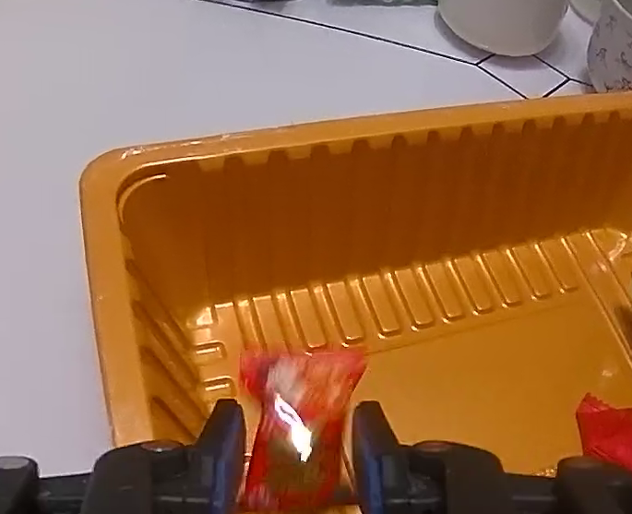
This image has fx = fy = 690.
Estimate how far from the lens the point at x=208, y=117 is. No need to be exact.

346 mm

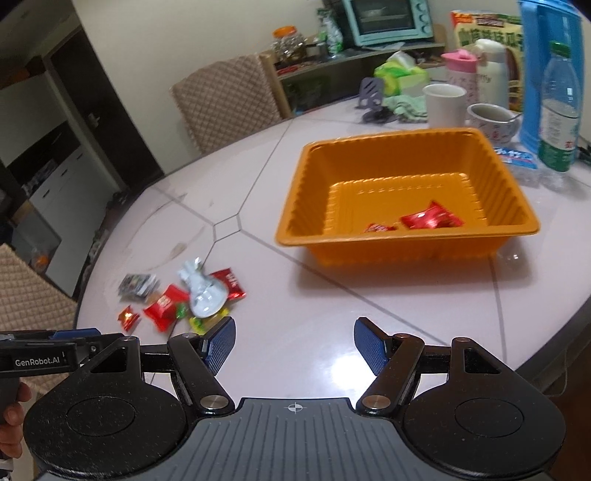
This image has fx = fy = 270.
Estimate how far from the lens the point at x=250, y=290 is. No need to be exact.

337 mm

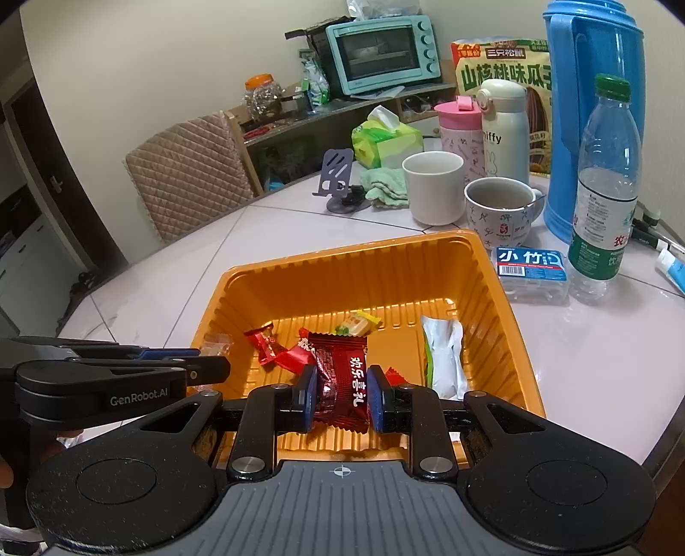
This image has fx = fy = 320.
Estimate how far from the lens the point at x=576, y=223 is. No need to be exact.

239 mm

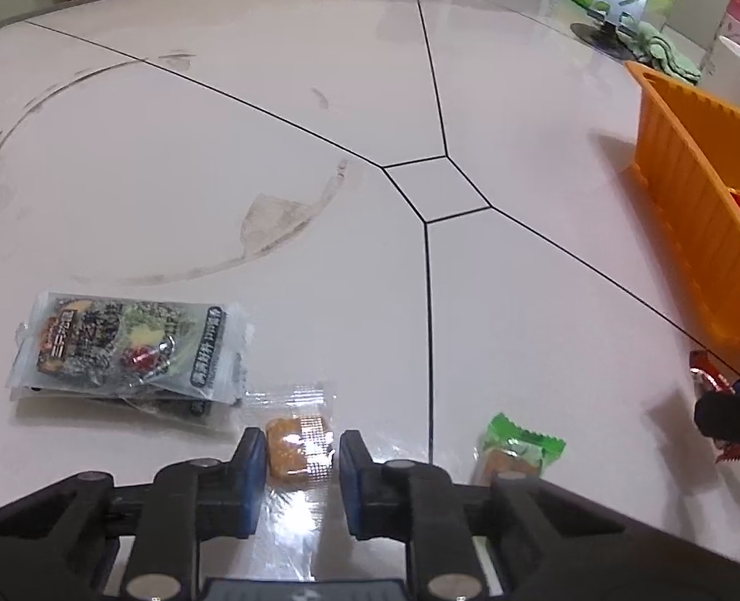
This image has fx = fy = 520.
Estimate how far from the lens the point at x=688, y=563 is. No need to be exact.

58 mm

